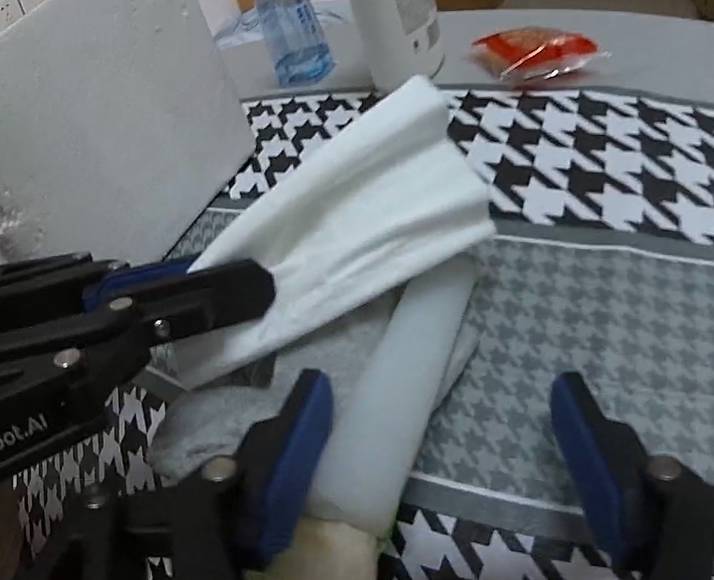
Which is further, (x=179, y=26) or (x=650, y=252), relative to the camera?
(x=179, y=26)

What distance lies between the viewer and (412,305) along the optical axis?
145mm

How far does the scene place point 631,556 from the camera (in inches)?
2.28

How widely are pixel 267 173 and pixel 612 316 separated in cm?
21.4

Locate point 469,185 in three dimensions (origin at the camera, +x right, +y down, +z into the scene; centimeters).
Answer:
(3.7, -3.4, 14.4)

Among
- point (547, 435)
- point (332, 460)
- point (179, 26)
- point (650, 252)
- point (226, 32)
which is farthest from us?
point (226, 32)

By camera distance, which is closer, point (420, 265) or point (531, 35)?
point (420, 265)

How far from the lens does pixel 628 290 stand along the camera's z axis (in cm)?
14.8

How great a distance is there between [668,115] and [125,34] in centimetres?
30.1

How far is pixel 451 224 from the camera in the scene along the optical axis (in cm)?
14.5

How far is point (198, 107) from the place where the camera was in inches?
9.67

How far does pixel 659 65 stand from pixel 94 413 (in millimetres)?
347

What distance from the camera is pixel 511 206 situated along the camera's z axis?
194mm

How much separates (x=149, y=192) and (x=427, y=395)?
0.192 m

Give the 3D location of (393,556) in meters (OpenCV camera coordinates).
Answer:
(0.008, 0.082, 0.123)

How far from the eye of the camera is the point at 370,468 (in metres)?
0.108

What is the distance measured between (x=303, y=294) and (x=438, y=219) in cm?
4.9

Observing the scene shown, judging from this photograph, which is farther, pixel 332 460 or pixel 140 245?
pixel 140 245

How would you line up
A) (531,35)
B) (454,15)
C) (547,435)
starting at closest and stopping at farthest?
(547,435) → (531,35) → (454,15)

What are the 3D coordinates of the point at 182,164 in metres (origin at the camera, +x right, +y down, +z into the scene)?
(-0.105, -0.071, 0.248)

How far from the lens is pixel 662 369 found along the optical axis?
126 mm

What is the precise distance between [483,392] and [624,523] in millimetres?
86

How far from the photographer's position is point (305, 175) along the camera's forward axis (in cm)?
14.4
